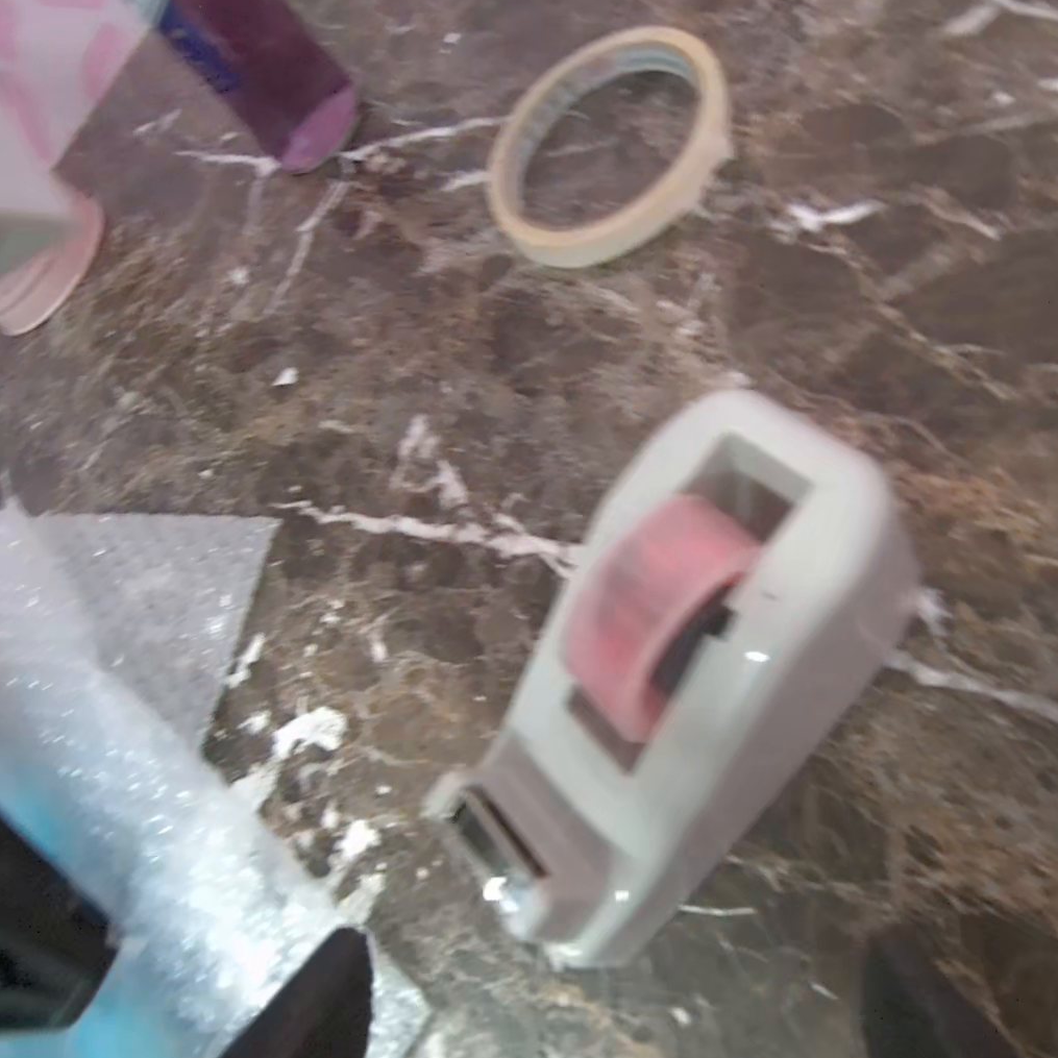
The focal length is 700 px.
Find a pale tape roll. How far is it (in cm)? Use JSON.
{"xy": [640, 50], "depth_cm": 26.3}
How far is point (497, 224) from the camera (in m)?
0.274
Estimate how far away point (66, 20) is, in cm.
52.6
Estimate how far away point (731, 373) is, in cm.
20.7
